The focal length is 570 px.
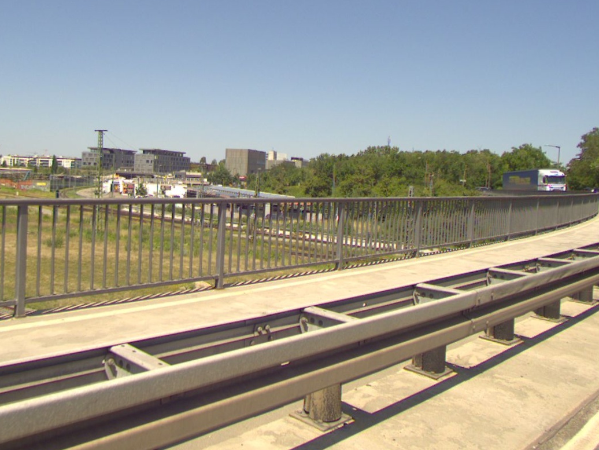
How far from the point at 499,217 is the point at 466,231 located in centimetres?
181

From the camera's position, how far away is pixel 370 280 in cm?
761

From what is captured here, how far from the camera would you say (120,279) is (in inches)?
1871

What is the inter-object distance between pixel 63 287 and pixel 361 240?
38313 millimetres

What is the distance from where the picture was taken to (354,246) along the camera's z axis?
860cm

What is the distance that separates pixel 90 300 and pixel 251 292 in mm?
13077

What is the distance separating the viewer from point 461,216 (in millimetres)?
11584

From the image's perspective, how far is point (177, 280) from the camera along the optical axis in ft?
159

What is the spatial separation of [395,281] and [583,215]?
53.3ft

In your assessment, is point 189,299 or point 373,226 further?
point 189,299

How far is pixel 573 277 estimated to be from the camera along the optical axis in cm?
604

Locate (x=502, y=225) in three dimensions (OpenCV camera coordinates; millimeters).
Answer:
(4304, -18, 13430)

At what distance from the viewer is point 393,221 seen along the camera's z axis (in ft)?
30.9

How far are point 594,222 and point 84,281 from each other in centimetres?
3655

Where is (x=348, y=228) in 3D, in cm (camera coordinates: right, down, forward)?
(67, 4, 839)

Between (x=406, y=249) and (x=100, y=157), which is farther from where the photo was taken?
(x=100, y=157)

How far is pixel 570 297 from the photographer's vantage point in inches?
295

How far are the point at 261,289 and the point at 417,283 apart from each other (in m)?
40.6

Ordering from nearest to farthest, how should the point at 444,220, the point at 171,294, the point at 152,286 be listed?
1. the point at 444,220
2. the point at 171,294
3. the point at 152,286

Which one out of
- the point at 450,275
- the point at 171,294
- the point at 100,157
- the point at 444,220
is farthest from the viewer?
the point at 100,157

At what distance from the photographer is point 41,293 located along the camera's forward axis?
40.0 meters

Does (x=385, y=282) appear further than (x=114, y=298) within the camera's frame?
No

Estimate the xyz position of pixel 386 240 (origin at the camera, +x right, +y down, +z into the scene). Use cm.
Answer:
(130, 21, 921)
